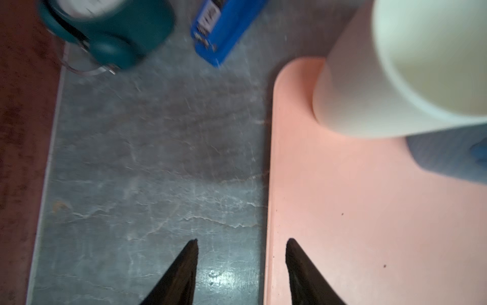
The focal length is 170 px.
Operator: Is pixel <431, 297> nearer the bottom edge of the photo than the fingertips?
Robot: yes
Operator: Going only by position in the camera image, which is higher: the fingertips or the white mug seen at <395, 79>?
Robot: the white mug seen at <395, 79>
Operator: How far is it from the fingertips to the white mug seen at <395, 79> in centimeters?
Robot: 10.6cm
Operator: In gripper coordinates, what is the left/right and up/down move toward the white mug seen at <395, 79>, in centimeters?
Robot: 6.7cm right; 8.0cm up
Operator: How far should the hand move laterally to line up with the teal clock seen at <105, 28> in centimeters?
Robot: 11.1cm left
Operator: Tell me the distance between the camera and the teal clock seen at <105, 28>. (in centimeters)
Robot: 14.2cm
